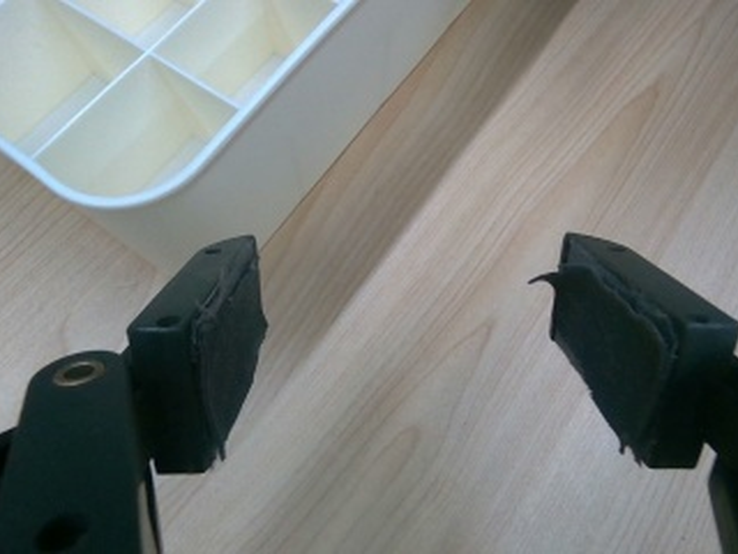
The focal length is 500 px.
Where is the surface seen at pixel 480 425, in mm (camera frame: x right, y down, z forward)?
(40, 53, 178)

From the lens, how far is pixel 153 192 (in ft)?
0.405

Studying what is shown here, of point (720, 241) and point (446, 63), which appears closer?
point (720, 241)

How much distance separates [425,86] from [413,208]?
2.54 inches

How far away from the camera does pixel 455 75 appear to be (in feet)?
0.768

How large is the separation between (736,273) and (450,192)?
11.8 centimetres

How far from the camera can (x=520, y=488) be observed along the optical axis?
0.170 m

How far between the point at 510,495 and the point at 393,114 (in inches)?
6.40

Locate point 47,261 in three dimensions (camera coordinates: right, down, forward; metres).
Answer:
(-0.130, -0.006, 0.203)

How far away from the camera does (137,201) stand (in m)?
0.123

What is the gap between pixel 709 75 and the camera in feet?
0.762

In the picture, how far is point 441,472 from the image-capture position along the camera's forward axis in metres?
0.172

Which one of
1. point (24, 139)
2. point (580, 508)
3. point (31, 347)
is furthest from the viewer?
point (24, 139)

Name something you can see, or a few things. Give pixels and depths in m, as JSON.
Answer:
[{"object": "tray", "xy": [155, 192], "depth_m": 0.124}]

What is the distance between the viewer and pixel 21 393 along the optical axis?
184 millimetres

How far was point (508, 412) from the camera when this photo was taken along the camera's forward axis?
0.179m

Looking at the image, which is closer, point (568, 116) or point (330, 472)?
point (330, 472)

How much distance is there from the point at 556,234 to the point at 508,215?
0.021 metres
